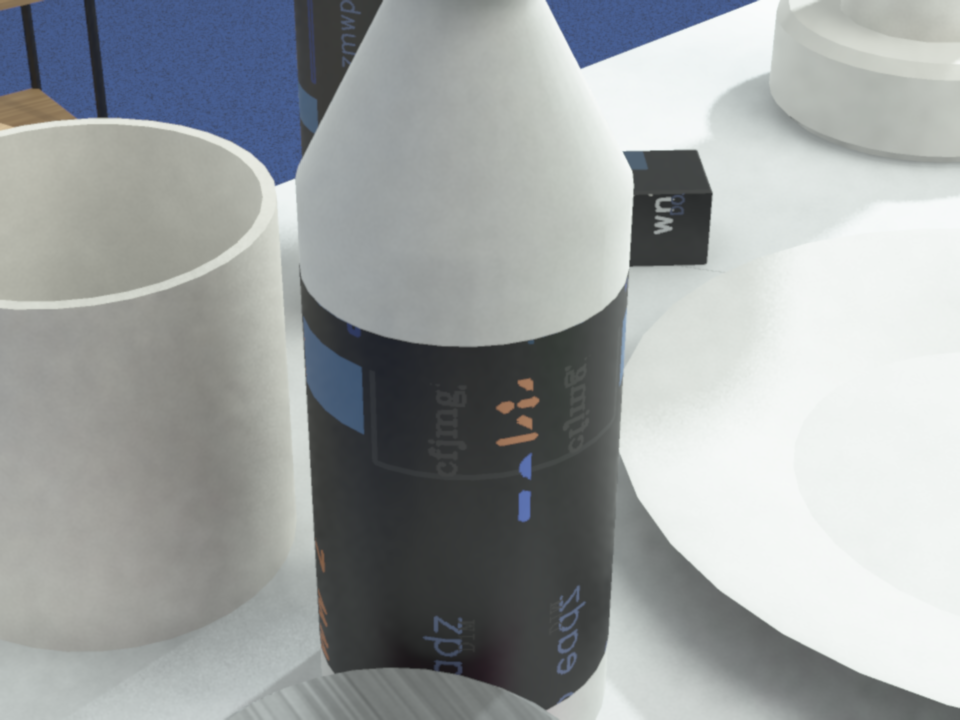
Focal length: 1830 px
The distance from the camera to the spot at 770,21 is 27.9 in.
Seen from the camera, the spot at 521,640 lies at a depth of 13.8 in.
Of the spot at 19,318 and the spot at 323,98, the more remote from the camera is the spot at 323,98.
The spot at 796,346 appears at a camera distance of 19.3 in.
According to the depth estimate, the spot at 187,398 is 14.8 in from the camera.
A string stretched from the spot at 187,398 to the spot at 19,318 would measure 1.6 in.
